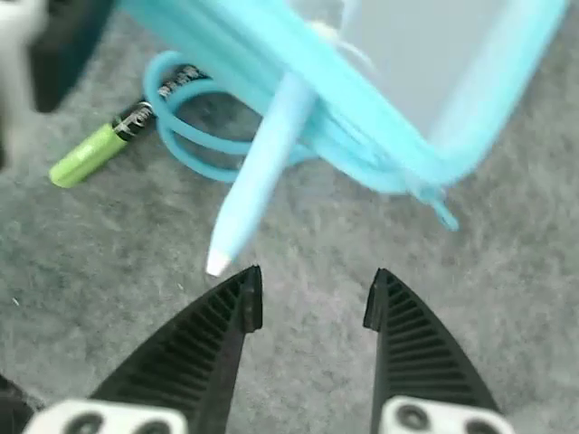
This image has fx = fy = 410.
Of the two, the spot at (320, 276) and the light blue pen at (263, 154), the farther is the spot at (320, 276).
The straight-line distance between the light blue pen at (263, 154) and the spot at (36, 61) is 6.5 centimetres.
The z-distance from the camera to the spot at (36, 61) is 8.6 centimetres.
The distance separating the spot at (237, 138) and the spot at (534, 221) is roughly 15.7 centimetres.
